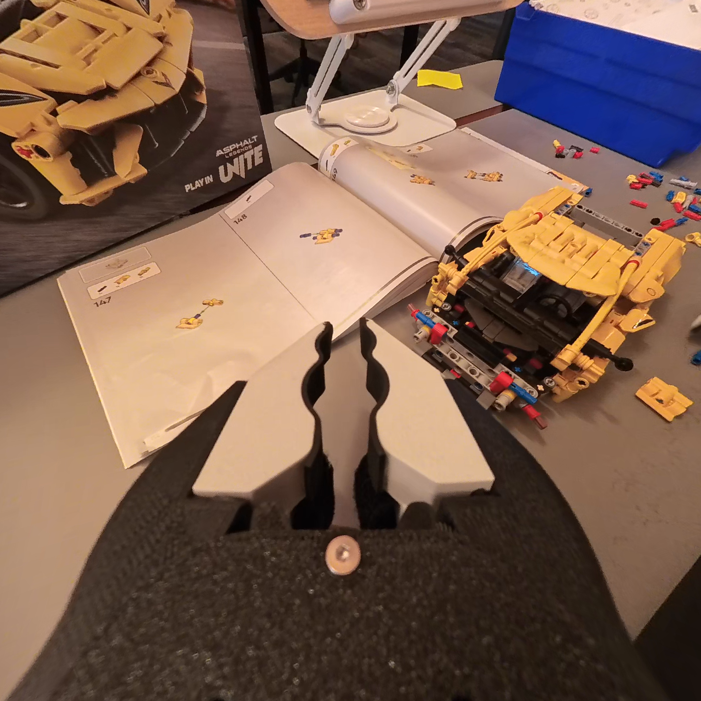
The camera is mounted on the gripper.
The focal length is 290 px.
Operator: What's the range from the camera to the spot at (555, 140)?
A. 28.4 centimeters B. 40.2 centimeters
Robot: B.
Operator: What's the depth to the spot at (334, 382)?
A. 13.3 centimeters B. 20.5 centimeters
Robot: B.
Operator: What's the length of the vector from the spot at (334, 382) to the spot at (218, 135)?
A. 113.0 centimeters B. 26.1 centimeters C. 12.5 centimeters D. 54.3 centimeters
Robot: B.
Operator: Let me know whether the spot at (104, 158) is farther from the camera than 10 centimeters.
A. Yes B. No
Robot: A.
